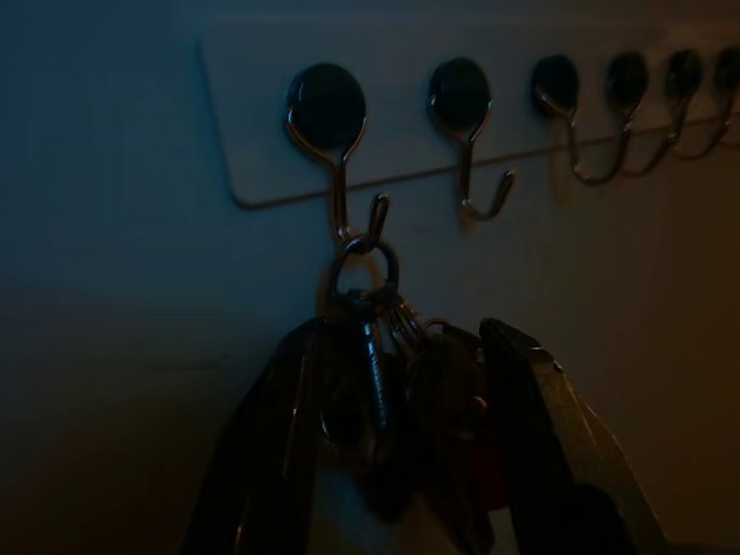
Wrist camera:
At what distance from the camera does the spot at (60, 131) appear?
It's roughly 8.4 cm from the lens.

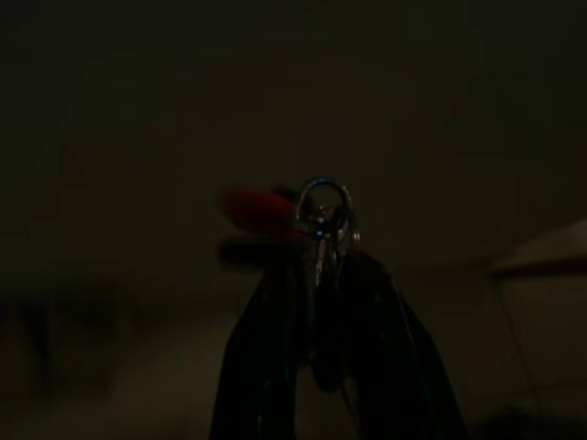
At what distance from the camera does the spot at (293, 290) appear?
It's roughly 8.4 cm from the lens.

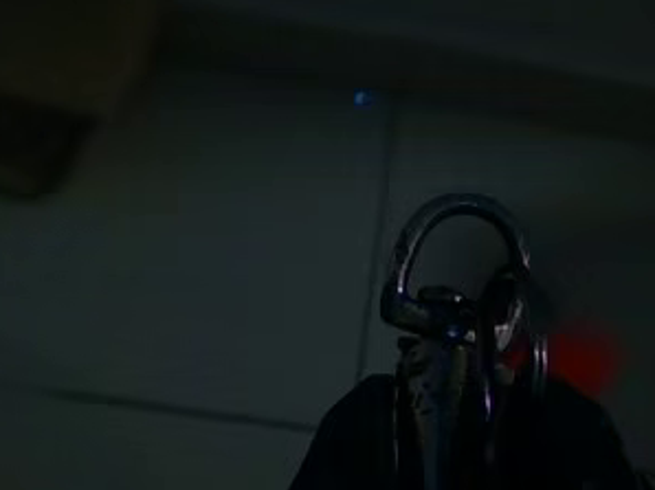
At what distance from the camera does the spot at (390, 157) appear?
It's roughly 72.5 cm from the lens.

